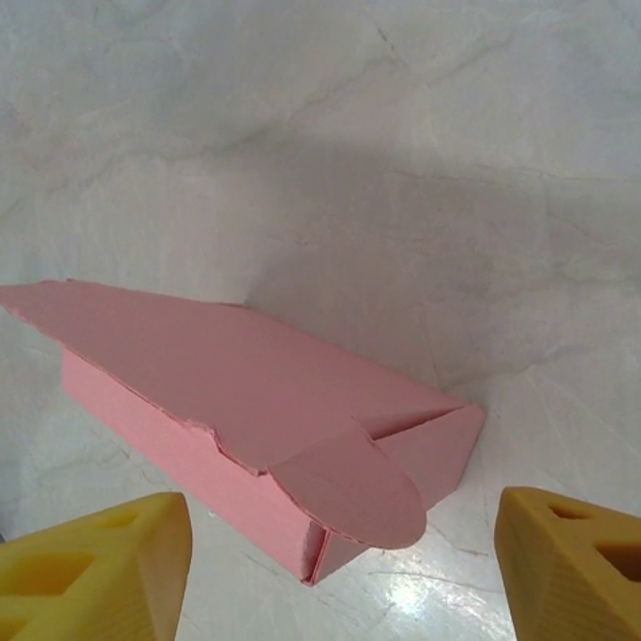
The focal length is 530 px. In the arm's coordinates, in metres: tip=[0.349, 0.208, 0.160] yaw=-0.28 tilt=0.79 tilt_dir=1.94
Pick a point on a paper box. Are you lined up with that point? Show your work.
Paper box: at (322, 453)
Where the gripper would land, going straight down: (527, 446)
Offset right in the image ≈ -0.023 m
Offset up in the image ≈ 0.008 m
Image right, in the arm's axes = (cos(yaw), sin(yaw)) = (cos(-0.28), sin(-0.28)) = (0.961, -0.276)
Image up, in the arm's axes = (-sin(yaw), cos(yaw)) = (0.276, 0.961)
Move = offset right × image right + offset up × image up = -0.023 × (0.961, -0.276) + 0.008 × (0.276, 0.961) = (-0.020, 0.014) m
New position = tip + move = (0.349, 0.208) + (-0.020, 0.014) = (0.329, 0.222) m
Length of the move = √((-0.020)² + 0.014²) = 0.024 m
Lined up (within 0.02 m)? 0.024 ≥ 0.02, so no
